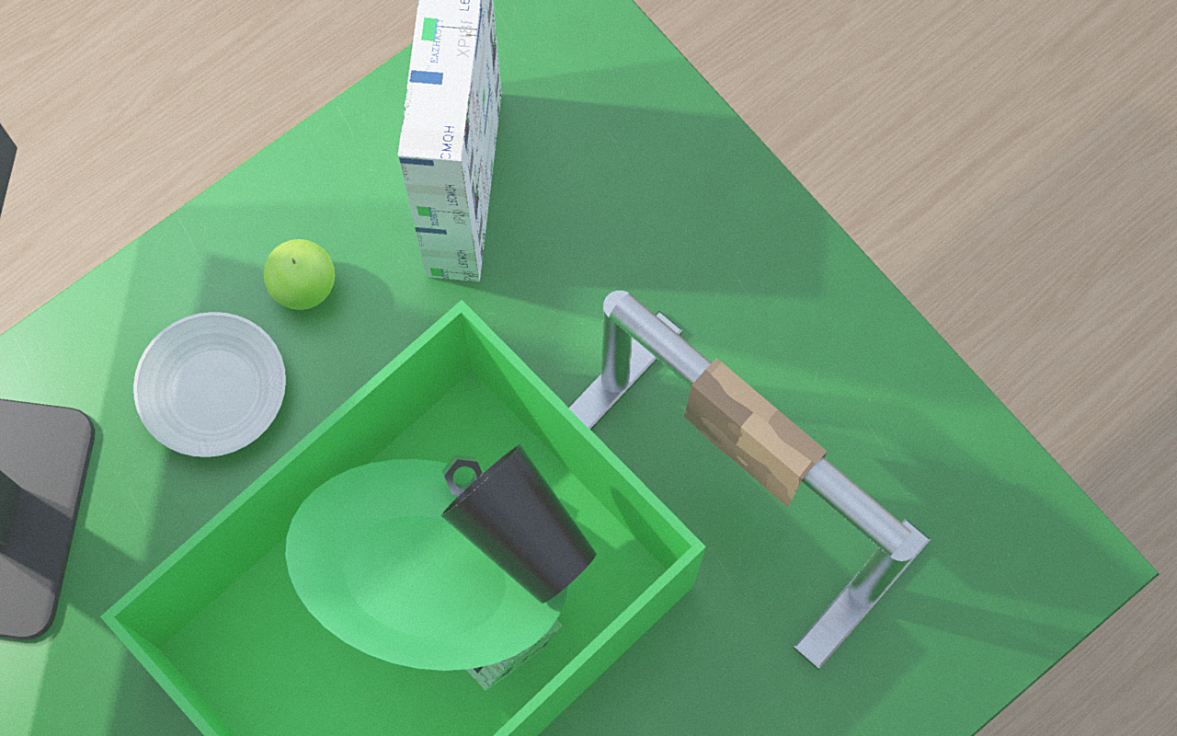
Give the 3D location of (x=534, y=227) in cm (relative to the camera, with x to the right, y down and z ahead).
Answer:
(-5.3, -13.7, 177.1)

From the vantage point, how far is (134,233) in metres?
2.767

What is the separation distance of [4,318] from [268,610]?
1257 mm

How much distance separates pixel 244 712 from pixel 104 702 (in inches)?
5.00

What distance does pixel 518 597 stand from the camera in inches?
61.00

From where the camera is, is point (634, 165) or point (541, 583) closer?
point (541, 583)

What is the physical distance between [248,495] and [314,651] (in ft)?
0.657

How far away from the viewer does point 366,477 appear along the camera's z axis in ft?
5.257

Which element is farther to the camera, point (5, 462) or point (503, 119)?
point (503, 119)

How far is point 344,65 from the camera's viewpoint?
285.5 centimetres

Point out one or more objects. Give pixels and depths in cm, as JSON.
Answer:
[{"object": "box", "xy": [451, 133], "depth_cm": 149.1}]

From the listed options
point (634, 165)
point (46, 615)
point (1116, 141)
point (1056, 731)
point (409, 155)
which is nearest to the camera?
point (409, 155)

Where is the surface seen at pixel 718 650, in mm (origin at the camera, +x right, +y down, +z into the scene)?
(118, 257, 1645)

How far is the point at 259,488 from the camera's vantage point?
4.970ft

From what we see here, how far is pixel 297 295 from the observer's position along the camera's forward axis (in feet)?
5.567

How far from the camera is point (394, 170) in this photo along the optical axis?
70.42 inches

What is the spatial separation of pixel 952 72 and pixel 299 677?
1657 mm

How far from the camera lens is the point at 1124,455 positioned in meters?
2.666
